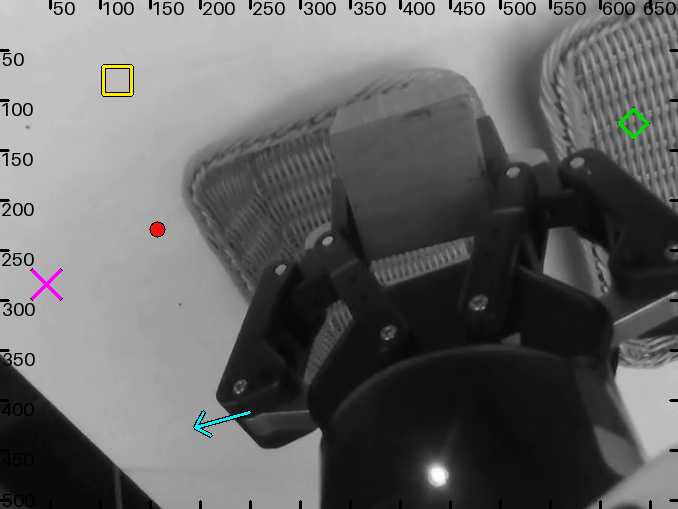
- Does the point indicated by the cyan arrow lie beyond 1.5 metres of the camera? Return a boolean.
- False
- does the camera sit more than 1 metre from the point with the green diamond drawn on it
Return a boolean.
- False
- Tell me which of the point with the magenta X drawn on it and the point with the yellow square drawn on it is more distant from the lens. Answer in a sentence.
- The point with the magenta X drawn on it is further.
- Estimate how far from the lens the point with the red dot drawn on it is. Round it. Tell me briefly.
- About 0.51 metres.
